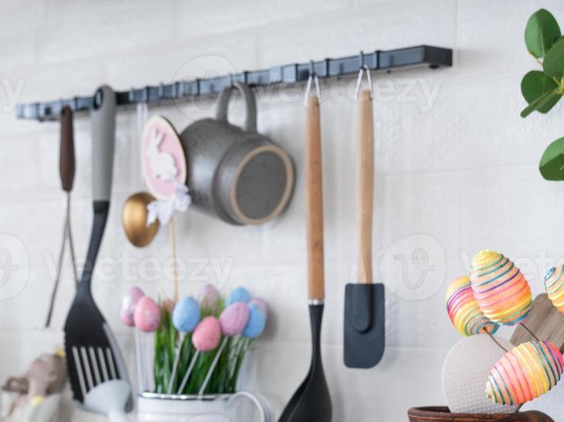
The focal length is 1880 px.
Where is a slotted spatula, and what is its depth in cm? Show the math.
Pixel: (84, 305)
Edge pixels: (81, 404), (104, 84)
Apparent size = √((104 − 81)² + (404 − 84)²) = 321 px
Real size ≈ 30.3 cm
Depth = focal length × real size / apparent size = 1880 × 30.3 / 321 = 177.5 cm
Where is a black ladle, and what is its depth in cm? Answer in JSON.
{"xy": [312, 391], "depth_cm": 159.7}
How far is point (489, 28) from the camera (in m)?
1.525
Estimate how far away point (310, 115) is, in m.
1.602
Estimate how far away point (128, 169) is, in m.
1.812
